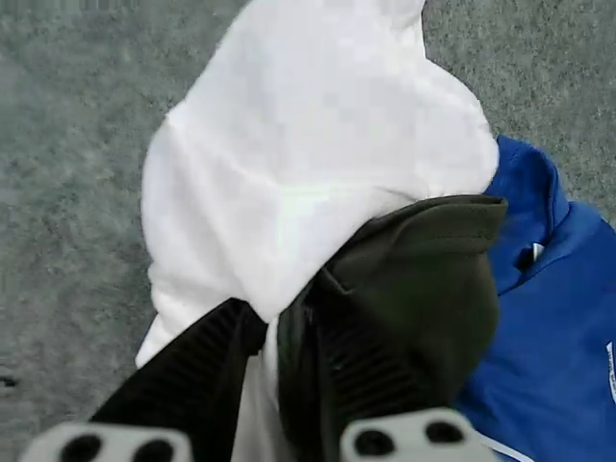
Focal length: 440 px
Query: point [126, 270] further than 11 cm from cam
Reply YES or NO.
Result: YES
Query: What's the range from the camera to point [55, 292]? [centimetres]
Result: About 20.6 cm
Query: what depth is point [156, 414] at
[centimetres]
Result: About 8.1 cm
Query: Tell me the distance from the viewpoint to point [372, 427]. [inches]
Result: About 2.9 in
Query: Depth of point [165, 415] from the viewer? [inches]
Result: About 3.2 in
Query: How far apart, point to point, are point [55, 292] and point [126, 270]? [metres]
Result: About 0.033 m
